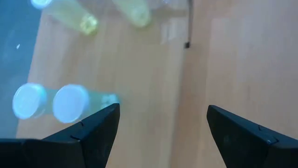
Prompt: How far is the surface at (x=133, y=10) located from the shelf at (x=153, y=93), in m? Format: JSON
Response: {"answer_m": 0.08}

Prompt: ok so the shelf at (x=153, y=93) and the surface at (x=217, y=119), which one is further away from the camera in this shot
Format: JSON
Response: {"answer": "shelf at (x=153, y=93)"}

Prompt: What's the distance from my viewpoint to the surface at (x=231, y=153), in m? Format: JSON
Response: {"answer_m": 0.08}

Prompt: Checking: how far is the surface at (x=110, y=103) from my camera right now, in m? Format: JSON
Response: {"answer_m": 0.16}

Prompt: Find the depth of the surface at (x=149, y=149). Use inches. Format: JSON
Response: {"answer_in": 6}

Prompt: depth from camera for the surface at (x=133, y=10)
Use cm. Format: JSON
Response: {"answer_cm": 14}

